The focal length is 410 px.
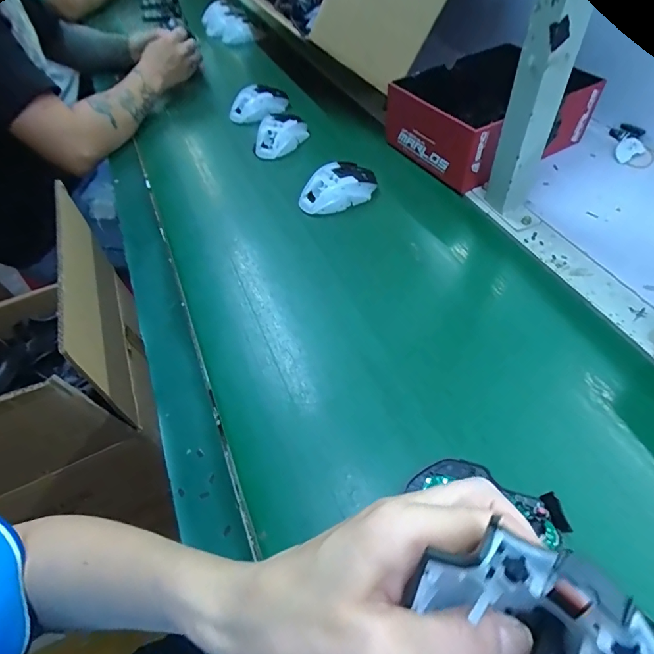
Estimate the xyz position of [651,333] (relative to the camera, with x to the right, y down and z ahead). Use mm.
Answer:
(324, 7, 410)

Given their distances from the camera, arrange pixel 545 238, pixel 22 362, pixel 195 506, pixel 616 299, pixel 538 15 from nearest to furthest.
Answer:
pixel 195 506 < pixel 538 15 < pixel 616 299 < pixel 545 238 < pixel 22 362

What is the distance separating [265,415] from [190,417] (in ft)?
0.23

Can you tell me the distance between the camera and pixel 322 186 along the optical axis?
1.831 feet

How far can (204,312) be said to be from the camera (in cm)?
48.4

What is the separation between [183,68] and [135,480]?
71.3cm

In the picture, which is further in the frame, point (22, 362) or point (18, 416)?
point (22, 362)

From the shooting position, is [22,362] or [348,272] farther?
[22,362]

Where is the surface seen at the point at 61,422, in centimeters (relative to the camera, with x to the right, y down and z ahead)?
(-28.9, 10.4, 44.6)

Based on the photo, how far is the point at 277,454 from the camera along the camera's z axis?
38.5cm

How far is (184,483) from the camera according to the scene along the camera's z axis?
1.174ft

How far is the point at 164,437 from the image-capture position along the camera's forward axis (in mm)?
387

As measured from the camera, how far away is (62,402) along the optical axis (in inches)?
16.45

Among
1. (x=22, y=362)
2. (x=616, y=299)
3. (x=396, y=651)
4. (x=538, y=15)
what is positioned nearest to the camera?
(x=396, y=651)

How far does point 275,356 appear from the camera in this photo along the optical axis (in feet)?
1.39

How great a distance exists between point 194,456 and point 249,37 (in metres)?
0.97

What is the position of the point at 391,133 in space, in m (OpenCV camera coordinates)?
(0.099, -0.297, 0.628)

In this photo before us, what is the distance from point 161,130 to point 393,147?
407 mm

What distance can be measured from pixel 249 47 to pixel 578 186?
785 mm

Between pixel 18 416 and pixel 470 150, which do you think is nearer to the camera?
pixel 18 416

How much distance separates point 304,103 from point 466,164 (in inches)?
15.13

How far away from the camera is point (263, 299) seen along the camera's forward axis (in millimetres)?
481

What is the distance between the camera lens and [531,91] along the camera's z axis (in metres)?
0.42
